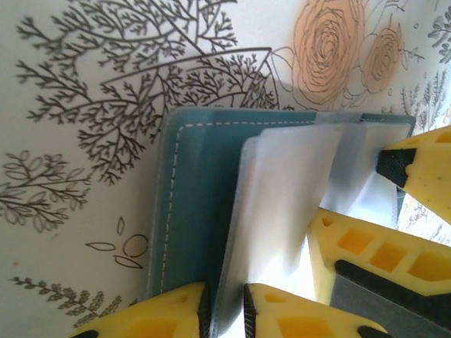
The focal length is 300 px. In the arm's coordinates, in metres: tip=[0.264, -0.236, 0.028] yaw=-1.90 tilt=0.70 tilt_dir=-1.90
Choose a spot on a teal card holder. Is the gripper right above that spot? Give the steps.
Teal card holder: pixel (197, 201)
Going straight down, the gripper lands at: (227, 296)
Offset right in the image: about -0.006 m
Offset up in the image: about 0.034 m
Image right, in the arm's axes = (cos(yaw), sin(yaw)) = (cos(-1.90), sin(-1.90)) = (-0.323, -0.946)
Image up, in the arm's axes = (-sin(yaw), cos(yaw)) = (0.946, -0.323)
Move = offset right * image right + offset up * image up = -0.006 * (-0.323, -0.946) + 0.034 * (0.946, -0.323) = (0.034, -0.005) m
New position = tip + move = (0.264, -0.236) + (0.034, -0.005) = (0.298, -0.241) m
Distance to move = sqrt(0.034^2 + (-0.005)^2) = 0.034 m
Lined up (within 0.02 m)? 0.034 >= 0.02, so no
